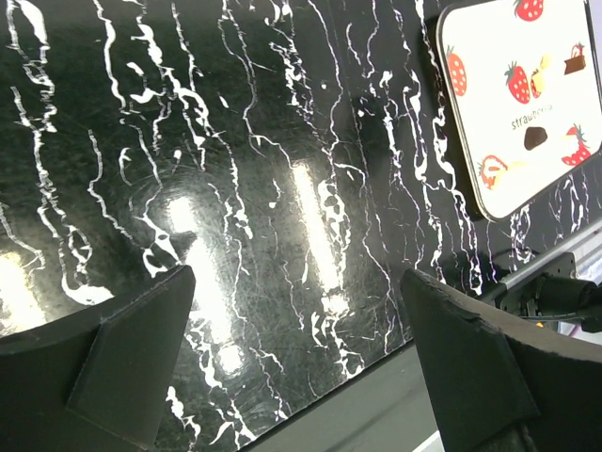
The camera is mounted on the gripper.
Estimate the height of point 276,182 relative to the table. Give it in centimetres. It's 0.0 centimeters up.
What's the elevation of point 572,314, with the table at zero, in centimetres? Its height is 6.3 centimeters.
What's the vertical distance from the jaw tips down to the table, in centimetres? The drop is 17.1 centimeters.
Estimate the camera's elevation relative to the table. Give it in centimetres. The camera is at 30.1 centimeters.
